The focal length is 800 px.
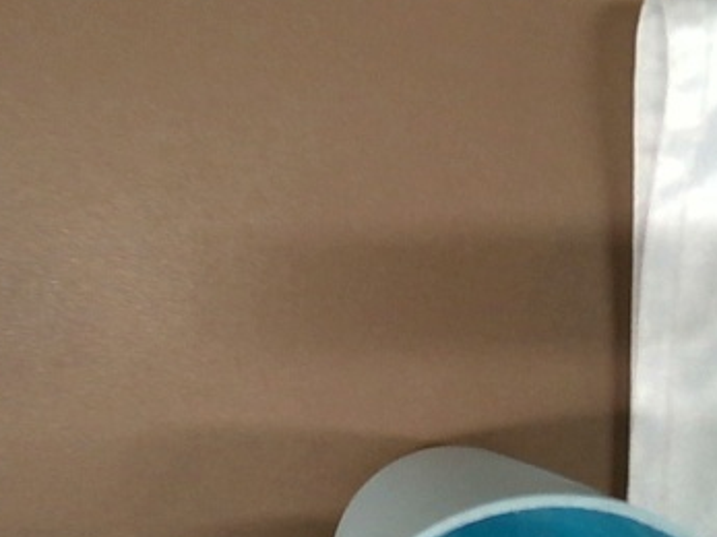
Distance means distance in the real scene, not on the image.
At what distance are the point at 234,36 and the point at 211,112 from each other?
2.0 cm

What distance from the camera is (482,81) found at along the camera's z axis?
8.11 inches

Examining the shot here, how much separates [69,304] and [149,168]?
4.0 centimetres

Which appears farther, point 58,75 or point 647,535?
point 58,75

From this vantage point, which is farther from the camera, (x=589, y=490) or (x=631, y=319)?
(x=631, y=319)

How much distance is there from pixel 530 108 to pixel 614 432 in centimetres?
8.6

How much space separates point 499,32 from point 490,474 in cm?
11.2

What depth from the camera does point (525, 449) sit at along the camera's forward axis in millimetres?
203

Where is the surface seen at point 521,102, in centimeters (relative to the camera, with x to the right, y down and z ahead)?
(4.1, -4.2, 20.6)

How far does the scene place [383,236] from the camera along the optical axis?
0.205 m

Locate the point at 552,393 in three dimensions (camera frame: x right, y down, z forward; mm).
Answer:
(50, 32, 203)

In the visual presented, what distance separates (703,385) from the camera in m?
0.201

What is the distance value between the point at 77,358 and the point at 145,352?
1.8cm

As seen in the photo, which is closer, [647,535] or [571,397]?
[647,535]

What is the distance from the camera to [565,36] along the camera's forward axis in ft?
0.677

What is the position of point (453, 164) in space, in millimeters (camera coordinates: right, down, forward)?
(24, -26, 205)

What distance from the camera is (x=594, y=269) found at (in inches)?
8.04

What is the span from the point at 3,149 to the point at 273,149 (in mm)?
68

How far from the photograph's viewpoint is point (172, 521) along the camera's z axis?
20.3 centimetres

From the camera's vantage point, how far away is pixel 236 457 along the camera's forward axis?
20.3 centimetres

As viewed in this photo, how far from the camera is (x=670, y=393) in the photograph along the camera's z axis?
20.1cm
